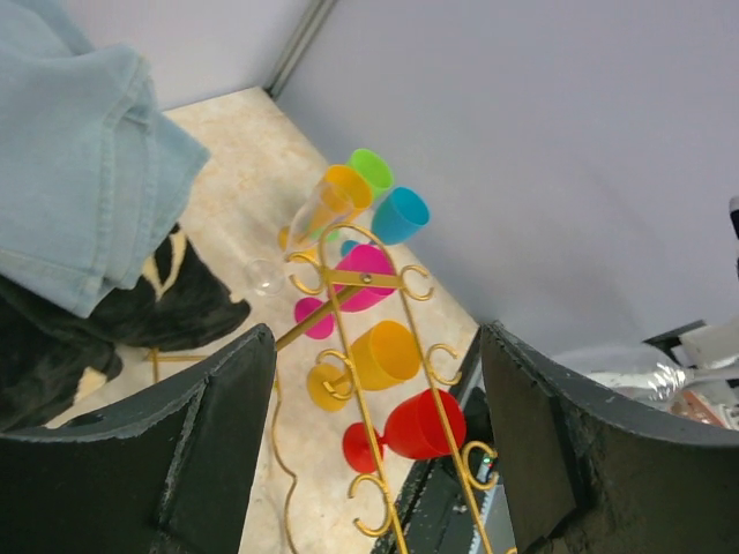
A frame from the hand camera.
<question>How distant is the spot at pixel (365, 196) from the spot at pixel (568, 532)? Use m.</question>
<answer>Approximately 0.656 metres.</answer>
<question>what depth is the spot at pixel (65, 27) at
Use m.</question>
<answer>The depth is 0.423 metres.</answer>
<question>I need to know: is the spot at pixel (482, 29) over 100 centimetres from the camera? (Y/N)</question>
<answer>N</answer>
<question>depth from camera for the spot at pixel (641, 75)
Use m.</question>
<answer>Close to 0.691 metres.</answer>
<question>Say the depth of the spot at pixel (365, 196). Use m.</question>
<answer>Its depth is about 0.712 metres.</answer>
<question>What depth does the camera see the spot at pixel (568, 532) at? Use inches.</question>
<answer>Somewhere near 3.2 inches.</answer>
